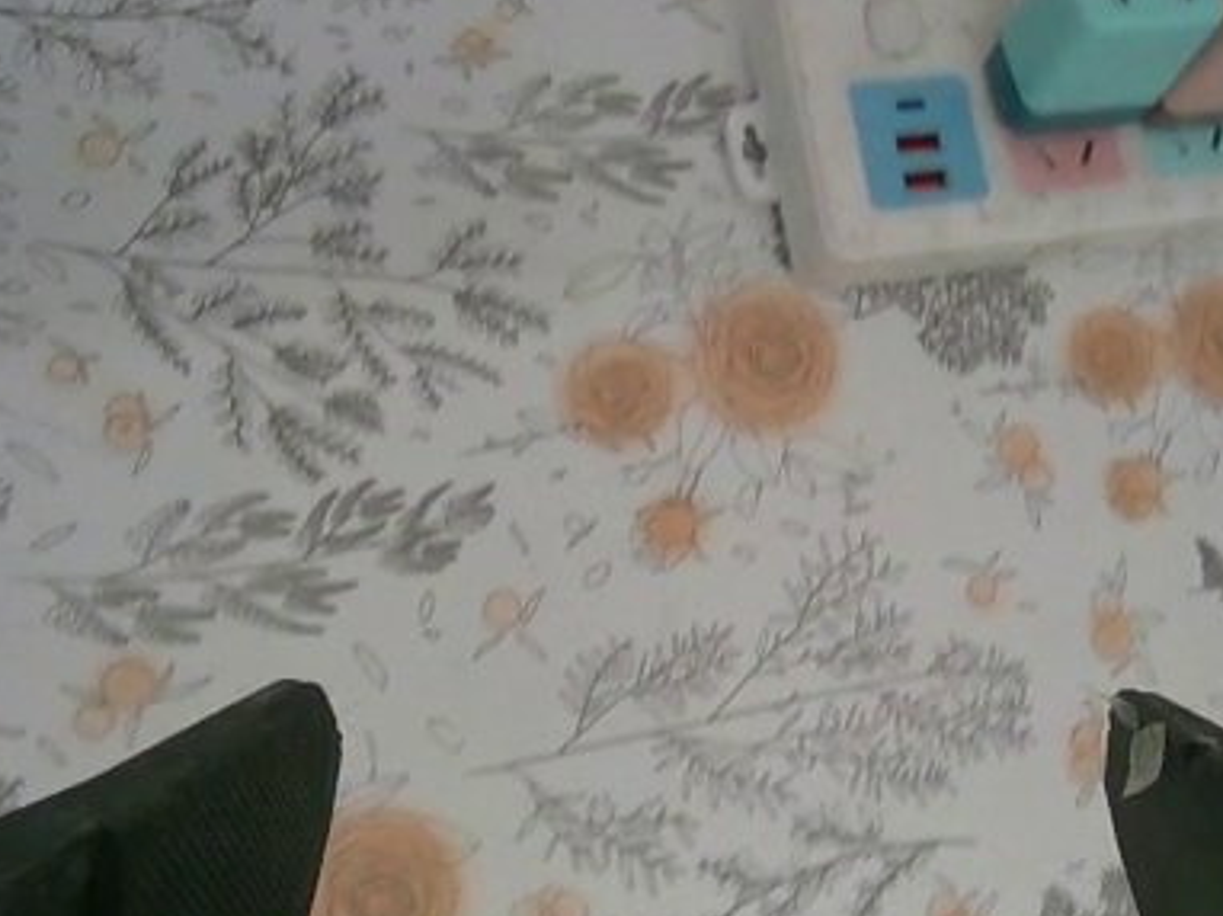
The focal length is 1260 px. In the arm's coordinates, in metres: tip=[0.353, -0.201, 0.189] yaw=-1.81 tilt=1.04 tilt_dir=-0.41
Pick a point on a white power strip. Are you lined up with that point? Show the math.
White power strip: at (808, 107)
Where the gripper would land if lowered straight down: (533, 724)
Error right in the picture ≈ 0.062 m
Error up in the picture ≈ 0.155 m
Picture right, in the arm's axes = (cos(yaw), sin(yaw)) = (cos(-1.81), sin(-1.81)) = (-0.237, -0.972)
Picture up, in the arm's axes = (-sin(yaw), cos(yaw)) = (0.972, -0.237)
Move = error right · picture right + error up · picture up = 0.062 · (-0.237, -0.972) + 0.155 · (0.972, -0.237) = (0.136, -0.097) m
Goal = tip + move = (0.353, -0.201) + (0.136, -0.097) = (0.489, -0.298) m
Length of the move = √(0.136² + (-0.097)²) = 0.167 m
Lined up (within 0.02 m)? 0.167 ≥ 0.02, so no
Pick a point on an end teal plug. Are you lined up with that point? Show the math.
End teal plug: at (1115, 30)
Where the gripper would land if lowered straight down: (533, 724)
Error right in the picture ≈ 0.120 m
Error up in the picture ≈ 0.158 m
Picture right, in the arm's axes = (cos(yaw), sin(yaw)) = (cos(-1.81), sin(-1.81)) = (-0.237, -0.972)
Picture up, in the arm's axes = (-sin(yaw), cos(yaw)) = (0.972, -0.237)
Move = error right · picture right + error up · picture up = 0.120 · (-0.237, -0.972) + 0.158 · (0.972, -0.237) = (0.125, -0.154) m
Goal = tip + move = (0.353, -0.201) + (0.125, -0.154) = (0.478, -0.355) m
Length of the move = √(0.125² + (-0.154)²) = 0.198 m
Lined up (within 0.02 m)? 0.198 ≥ 0.02, so no
